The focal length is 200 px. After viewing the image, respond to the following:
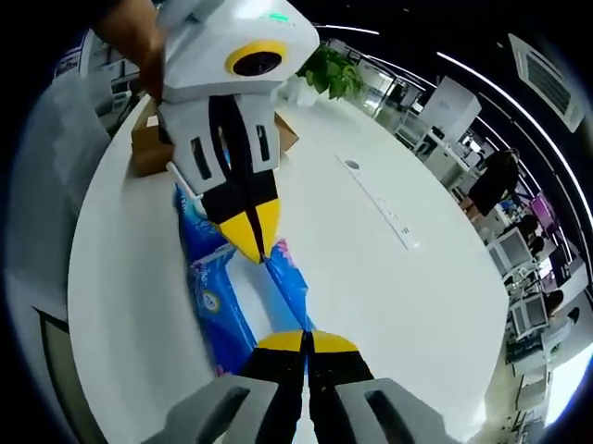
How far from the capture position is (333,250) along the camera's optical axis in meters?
0.285

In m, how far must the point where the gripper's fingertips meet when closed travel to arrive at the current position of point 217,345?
0.082

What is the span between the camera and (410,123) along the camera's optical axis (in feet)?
8.007

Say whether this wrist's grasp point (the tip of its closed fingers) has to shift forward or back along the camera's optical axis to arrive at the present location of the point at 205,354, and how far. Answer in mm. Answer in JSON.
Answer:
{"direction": "forward", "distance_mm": 24}

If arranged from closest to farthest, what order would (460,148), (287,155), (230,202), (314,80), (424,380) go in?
1. (230,202)
2. (424,380)
3. (287,155)
4. (314,80)
5. (460,148)

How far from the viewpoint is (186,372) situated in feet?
0.436

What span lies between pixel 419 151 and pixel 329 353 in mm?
3463

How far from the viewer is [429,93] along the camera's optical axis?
3.364 m

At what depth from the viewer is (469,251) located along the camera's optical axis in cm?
48.2

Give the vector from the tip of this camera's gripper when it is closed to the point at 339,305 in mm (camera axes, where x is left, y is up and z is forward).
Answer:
(-33, -31, 108)

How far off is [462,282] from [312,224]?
41.6cm

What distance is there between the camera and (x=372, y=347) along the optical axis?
0.703ft

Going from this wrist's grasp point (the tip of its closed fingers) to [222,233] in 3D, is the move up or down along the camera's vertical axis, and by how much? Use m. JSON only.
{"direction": "up", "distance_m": 0.058}

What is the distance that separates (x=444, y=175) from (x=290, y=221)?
3011 millimetres

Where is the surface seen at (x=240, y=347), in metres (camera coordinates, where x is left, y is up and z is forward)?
(0.046, -0.077, 0.117)

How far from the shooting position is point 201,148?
94mm

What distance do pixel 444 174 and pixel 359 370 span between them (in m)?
3.162

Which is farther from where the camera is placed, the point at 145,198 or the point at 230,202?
the point at 145,198

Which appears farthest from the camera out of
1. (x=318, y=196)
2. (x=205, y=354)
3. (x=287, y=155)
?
(x=287, y=155)

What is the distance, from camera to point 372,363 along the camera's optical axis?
0.656 ft

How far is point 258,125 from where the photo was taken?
11.3 cm

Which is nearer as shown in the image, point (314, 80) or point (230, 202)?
point (230, 202)

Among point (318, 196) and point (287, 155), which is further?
point (287, 155)

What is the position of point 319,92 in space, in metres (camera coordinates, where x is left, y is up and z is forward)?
(-0.053, 0.551, 0.590)

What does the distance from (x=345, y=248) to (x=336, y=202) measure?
101 mm

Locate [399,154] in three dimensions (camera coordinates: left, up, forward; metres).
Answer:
(-0.403, 0.355, 0.710)

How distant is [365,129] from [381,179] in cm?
43.7
